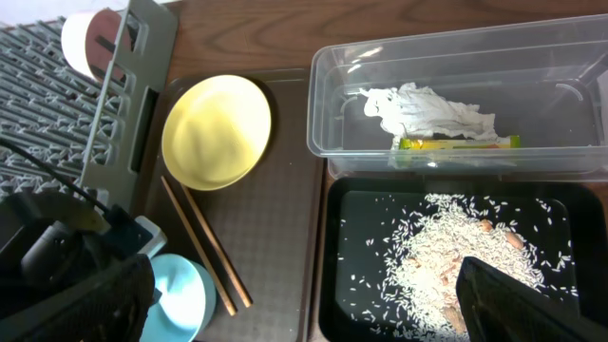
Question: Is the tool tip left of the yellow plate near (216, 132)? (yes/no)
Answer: no

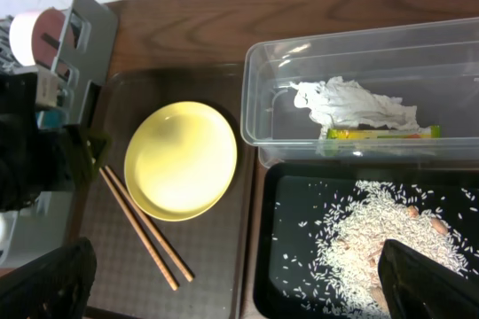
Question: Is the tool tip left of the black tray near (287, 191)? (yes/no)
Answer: yes

